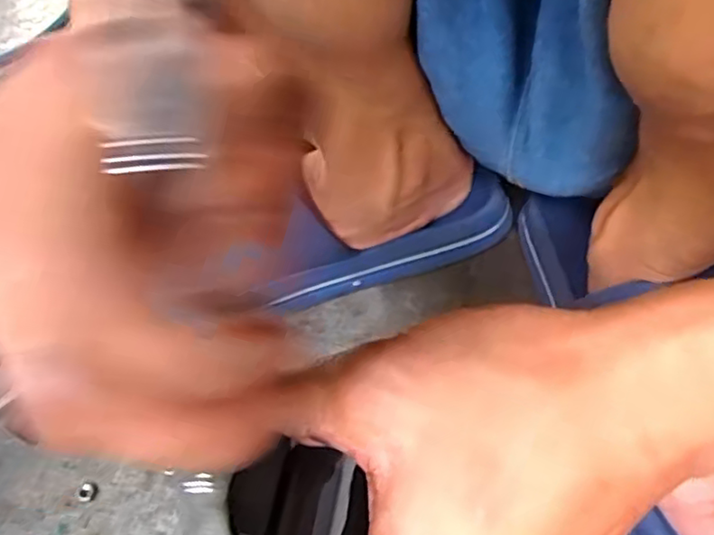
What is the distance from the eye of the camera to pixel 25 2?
0.841 m

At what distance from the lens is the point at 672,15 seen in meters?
0.142

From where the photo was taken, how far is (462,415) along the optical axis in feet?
0.495

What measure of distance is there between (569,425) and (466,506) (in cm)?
3.0

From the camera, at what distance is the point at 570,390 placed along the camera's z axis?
14.8 centimetres

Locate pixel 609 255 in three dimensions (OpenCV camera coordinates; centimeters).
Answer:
(13.1, -0.6, 32.7)

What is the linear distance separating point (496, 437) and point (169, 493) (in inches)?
10.43

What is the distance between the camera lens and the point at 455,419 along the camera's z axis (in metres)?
0.151

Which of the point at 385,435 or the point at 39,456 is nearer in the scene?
the point at 385,435

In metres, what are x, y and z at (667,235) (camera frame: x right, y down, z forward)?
(0.136, -0.014, 0.276)

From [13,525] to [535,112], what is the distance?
357mm

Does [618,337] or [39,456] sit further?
[39,456]

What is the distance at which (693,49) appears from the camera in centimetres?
14.5

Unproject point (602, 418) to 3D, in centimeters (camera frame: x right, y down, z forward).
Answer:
(5.7, 3.5, 14.6)

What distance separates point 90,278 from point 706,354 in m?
0.133

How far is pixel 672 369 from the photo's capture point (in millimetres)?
147

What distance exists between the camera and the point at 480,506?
5.75 inches

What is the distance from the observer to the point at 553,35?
0.805ft

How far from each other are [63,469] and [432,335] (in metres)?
0.306

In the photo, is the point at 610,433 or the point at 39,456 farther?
the point at 39,456

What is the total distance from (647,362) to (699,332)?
0.014 meters
